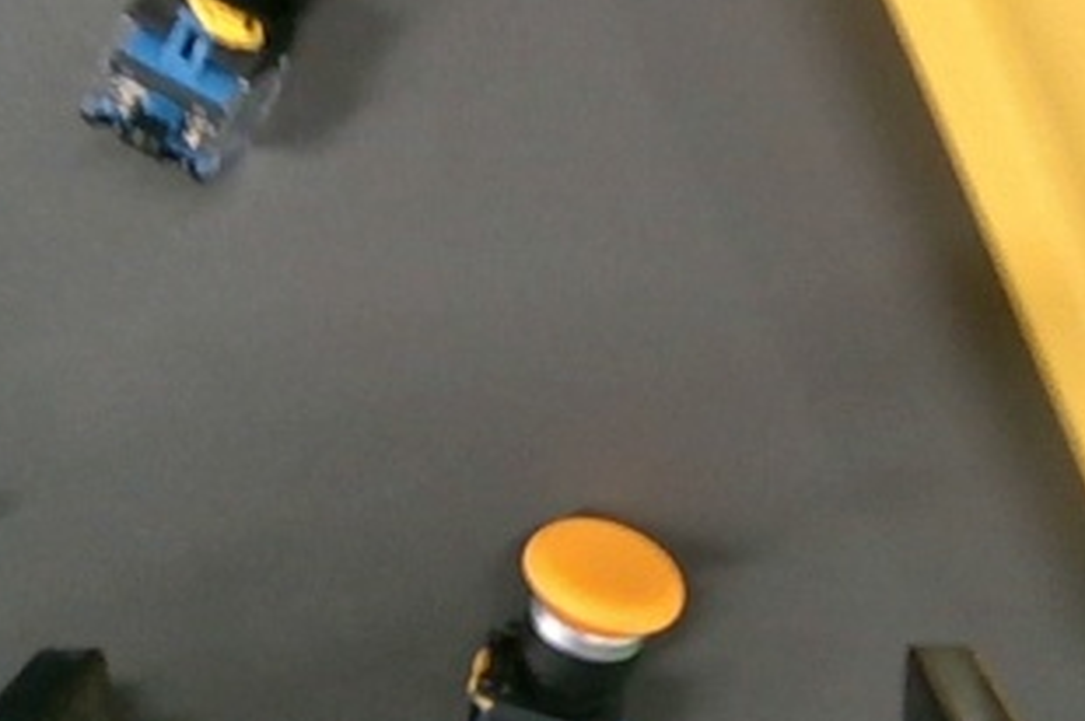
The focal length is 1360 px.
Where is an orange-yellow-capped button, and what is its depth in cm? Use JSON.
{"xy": [603, 579], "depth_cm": 31.7}
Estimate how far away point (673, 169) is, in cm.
31.5
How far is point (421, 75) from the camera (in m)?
0.31
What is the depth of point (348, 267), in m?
0.33
